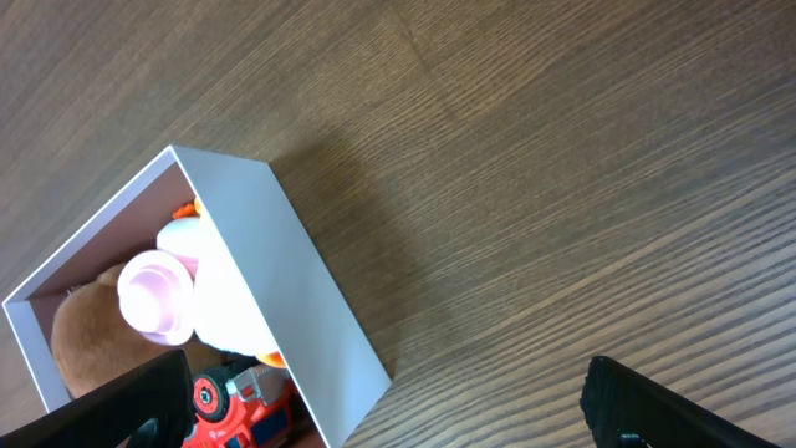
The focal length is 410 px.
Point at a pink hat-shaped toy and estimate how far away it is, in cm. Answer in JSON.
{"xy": [156, 284], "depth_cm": 26.7}
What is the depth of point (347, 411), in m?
0.224
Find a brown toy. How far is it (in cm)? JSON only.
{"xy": [97, 346], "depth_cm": 26.6}
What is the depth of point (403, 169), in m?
0.280
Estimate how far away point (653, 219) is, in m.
0.232
